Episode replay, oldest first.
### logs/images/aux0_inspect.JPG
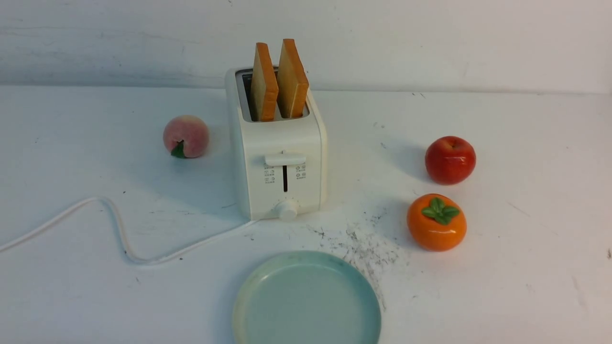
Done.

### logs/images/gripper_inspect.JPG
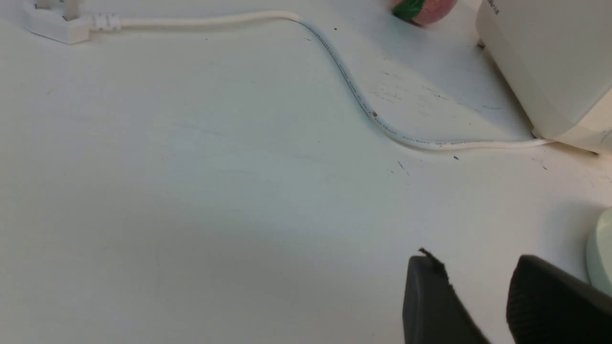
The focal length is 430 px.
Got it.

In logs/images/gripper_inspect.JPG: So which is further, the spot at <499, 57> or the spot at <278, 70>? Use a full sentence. From the camera's viewpoint, the farther of the spot at <499, 57> and the spot at <278, 70> is the spot at <499, 57>.
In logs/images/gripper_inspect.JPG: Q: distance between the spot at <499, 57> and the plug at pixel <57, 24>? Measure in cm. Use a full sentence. The actual distance between the spot at <499, 57> and the plug at pixel <57, 24> is close to 41.7 centimetres.
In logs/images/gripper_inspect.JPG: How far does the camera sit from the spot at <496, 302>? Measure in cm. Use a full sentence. Measured from the camera, the spot at <496, 302> is 26.2 centimetres away.
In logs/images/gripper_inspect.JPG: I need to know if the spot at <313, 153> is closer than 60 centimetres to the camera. Yes
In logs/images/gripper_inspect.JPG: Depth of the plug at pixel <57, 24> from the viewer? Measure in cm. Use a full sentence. The plug at pixel <57, 24> is at a depth of 24.8 centimetres.
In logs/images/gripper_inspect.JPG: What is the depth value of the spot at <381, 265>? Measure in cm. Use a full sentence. The camera sees the spot at <381, 265> at a depth of 24.1 centimetres.
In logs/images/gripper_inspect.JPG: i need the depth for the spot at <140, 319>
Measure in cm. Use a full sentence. The range from the camera to the spot at <140, 319> is 17.2 centimetres.
